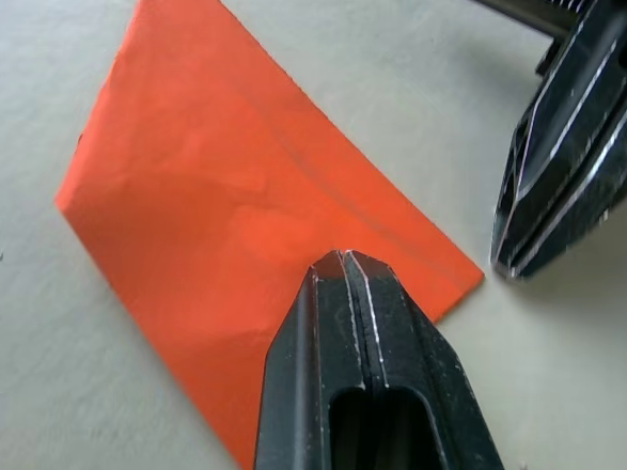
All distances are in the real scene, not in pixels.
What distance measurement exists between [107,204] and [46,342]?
3.0 centimetres

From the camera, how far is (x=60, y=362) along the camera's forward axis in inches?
3.20

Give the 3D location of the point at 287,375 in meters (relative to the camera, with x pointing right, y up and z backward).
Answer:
(-0.004, -0.020, -0.060)

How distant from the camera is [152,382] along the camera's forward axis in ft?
0.27

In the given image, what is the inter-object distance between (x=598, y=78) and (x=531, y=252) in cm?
3.8

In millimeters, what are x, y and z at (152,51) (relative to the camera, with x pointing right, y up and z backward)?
(-44, 50, -115)

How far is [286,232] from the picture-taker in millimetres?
101

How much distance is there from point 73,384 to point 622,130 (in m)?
0.12

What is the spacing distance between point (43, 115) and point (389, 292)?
0.09 metres

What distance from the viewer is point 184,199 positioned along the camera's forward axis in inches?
3.78

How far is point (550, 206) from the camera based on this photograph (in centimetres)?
9.1

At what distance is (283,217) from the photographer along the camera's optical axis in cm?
10.3

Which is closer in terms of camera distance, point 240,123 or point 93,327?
point 93,327

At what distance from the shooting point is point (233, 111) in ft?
0.38

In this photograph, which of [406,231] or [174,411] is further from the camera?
[406,231]

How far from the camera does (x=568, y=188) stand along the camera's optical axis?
89mm

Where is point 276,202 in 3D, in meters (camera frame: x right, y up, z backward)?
(-0.009, 0.008, -0.104)

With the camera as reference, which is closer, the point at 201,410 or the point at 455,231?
the point at 201,410

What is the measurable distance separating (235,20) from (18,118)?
0.07m

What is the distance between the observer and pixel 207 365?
83 mm

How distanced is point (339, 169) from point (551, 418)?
8.0 centimetres
